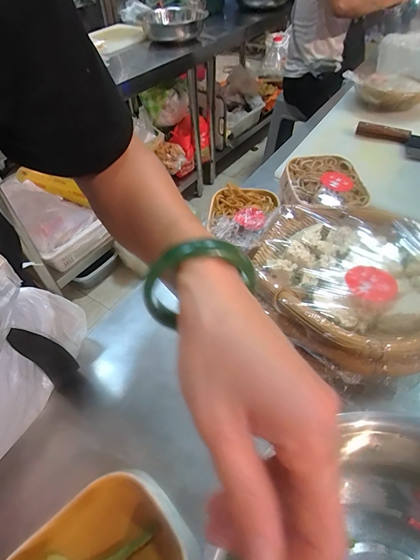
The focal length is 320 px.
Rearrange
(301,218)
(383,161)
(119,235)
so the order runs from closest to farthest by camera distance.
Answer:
(119,235) < (301,218) < (383,161)

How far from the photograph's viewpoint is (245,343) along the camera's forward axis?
133 mm

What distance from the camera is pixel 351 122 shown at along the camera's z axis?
79.6 centimetres

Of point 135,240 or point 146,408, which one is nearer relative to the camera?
point 135,240

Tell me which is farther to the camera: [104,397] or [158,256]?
[104,397]

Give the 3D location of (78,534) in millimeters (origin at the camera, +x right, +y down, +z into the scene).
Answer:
(-114, 221, 280)

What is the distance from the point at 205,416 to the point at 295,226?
0.353 meters

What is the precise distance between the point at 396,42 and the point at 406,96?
28.9 centimetres

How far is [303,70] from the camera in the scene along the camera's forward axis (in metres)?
1.572

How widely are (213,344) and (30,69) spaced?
17.2cm

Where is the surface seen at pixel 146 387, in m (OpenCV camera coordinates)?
(-0.077, 0.131, 0.393)

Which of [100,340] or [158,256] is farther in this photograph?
[100,340]

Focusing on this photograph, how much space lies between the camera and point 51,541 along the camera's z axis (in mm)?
274

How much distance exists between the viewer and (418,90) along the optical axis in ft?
2.692

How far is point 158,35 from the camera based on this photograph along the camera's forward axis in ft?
4.386

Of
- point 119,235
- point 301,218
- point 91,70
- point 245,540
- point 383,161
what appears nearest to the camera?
point 245,540

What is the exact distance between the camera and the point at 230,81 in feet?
7.538

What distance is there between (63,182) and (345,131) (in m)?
1.122

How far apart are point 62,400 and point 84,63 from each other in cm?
35.1

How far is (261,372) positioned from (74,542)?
0.279m

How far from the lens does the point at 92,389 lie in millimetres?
395

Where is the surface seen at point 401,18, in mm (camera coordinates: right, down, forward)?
(710, -969, 1194)

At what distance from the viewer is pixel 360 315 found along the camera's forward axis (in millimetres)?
331
